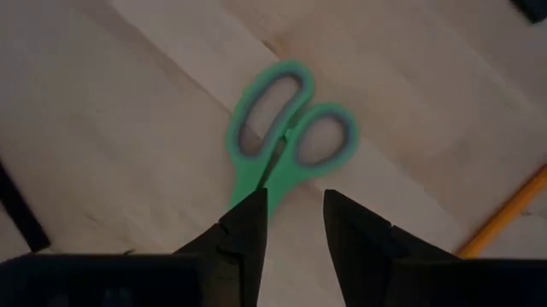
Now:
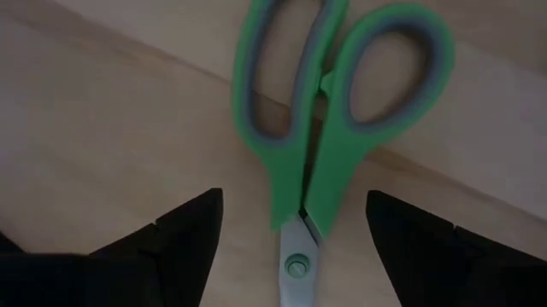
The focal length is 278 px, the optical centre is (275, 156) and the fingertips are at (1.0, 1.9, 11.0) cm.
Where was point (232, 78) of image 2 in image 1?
[233, 111]
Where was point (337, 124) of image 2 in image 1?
[287, 160]
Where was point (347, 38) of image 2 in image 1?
[306, 113]
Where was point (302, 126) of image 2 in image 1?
[266, 154]
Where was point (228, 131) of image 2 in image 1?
[219, 142]
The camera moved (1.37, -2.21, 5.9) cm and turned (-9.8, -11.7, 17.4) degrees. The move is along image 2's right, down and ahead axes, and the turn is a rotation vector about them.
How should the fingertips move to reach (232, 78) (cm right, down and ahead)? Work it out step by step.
Same point in image 1: (233, 111)
Lens distortion: small
Without the rotation = (233, 111) rotated by (9.8, 11.7, -17.4) degrees = (270, 69)
Disparity in x = 270 - 232 = 38 px
Pixels from centre = 270 - 275 = -5 px
Depth = (focal length * move right - pixels from centre * move ahead) / disparity = (278 * 1.37 - (-5) * 5.9) / 38 = (380.86 - (-29.5)) / 38 = 410.36 / 38 = 10.8 cm
Right of the camera = (x - centre x) * depth / focal length = (232 - 275) * 10.8 / 278 = -1.7 cm
Down from the camera = (y - centre y) * depth / focal length = (78 - 156) * 10.8 / 278 = -3.0 cm
From the fingertips = (right, down, depth) - fingertips = (-1.7, -3.0, 10.8) - (1.0, 1.9, 11.0) = (-2.7, -4.9, -0.2) cm
Between the fingers? no
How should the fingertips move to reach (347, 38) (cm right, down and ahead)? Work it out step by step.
Same point in image 1: (306, 113)
Lens distortion: small
Without the rotation = (306, 113) rotated by (9.8, 11.7, -17.4) degrees = (344, 43)
Disparity in y = 43 - 38 = 5 px, too small to triangulate
Estimated depth ≈ 9.6 cm
Right of the camera = (x - centre x) * depth / focal length = (347 - 275) * 9.6 / 278 = 2.5 cm
Down from the camera = (y - centre y) * depth / focal length = (38 - 156) * 9.6 / 278 = -4.1 cm
From the fingertips = (right, down, depth) - fingertips = (2.5, -4.1, 9.6) - (1.0, 1.9, 11.0) = (1.5, -6.0, -1.4) cm
Between the fingers? no
